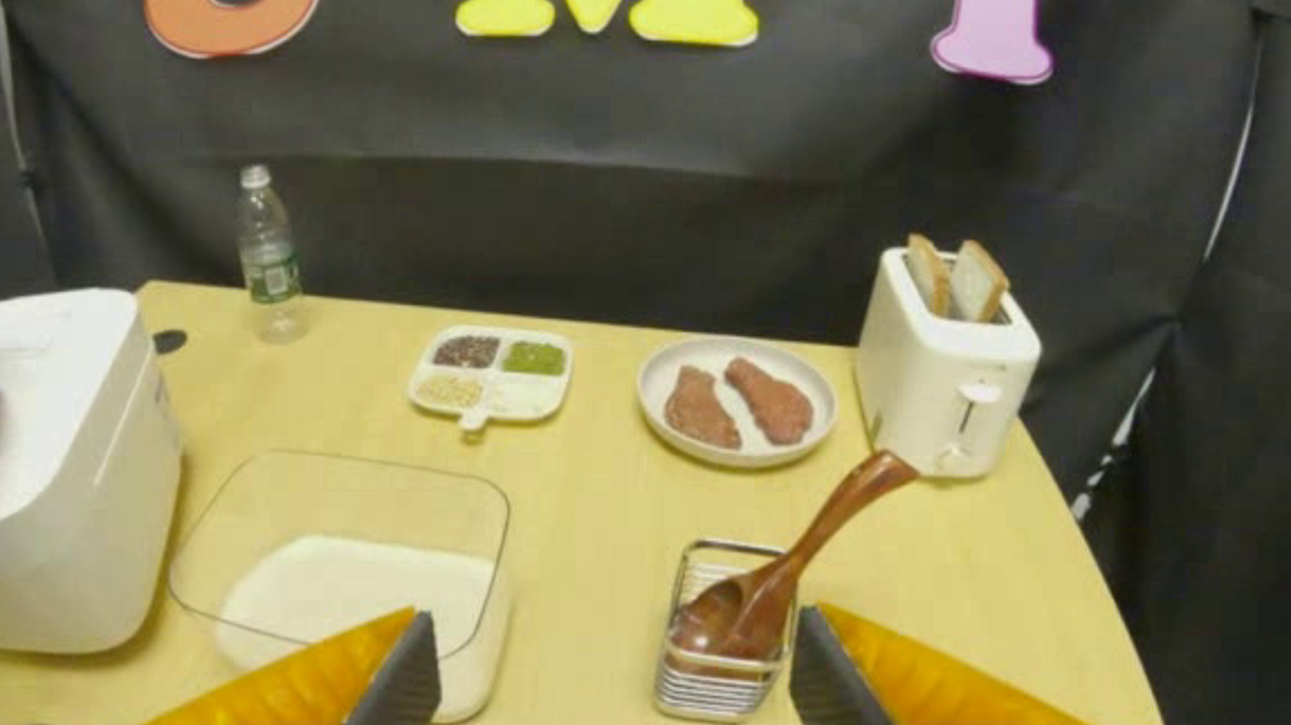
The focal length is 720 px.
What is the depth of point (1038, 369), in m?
0.975
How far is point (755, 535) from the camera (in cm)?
57.2
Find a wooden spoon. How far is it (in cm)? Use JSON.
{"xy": [735, 618], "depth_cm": 40.1}
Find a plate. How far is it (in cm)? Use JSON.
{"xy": [706, 349], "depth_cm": 80.2}
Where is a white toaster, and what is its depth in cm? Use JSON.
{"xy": [944, 371], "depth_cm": 57.5}
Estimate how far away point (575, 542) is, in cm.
55.5
